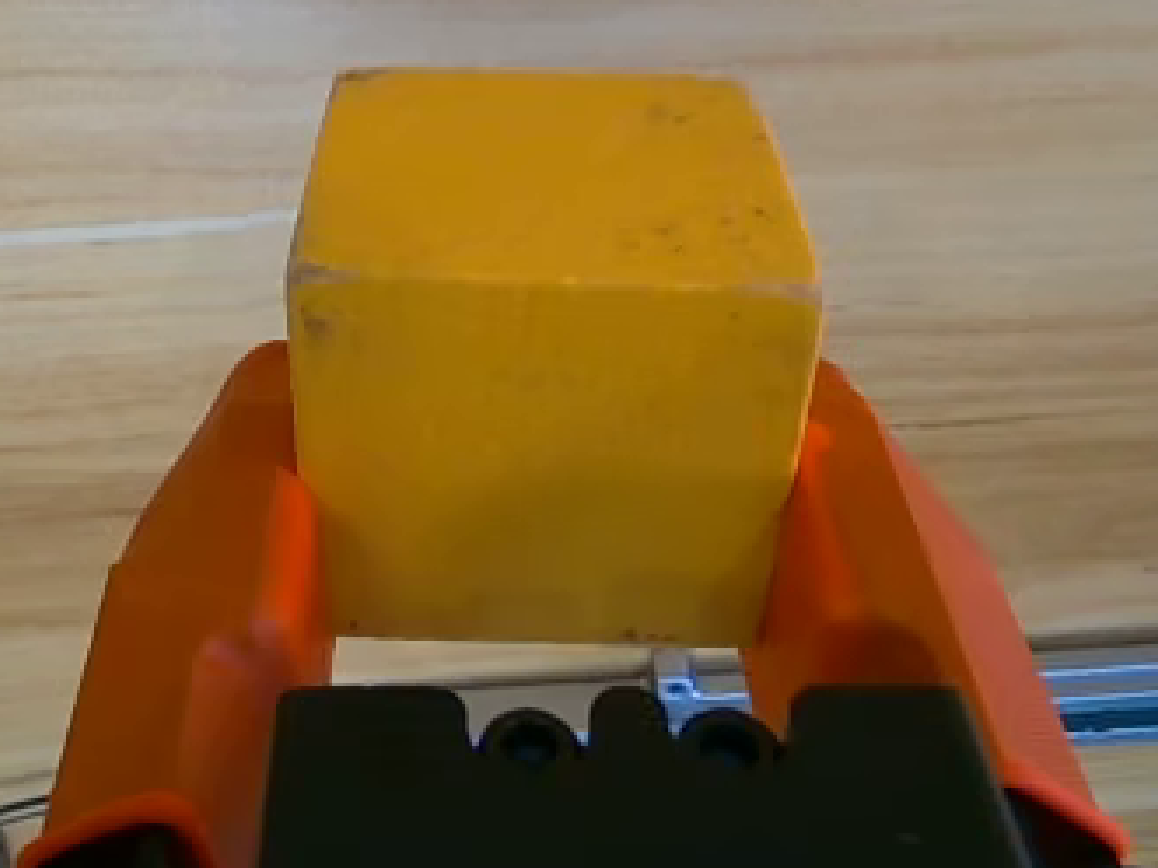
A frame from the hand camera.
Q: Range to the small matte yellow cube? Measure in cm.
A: ~10.8 centimetres.
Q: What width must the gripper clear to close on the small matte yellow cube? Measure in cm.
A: ~4.2 centimetres.
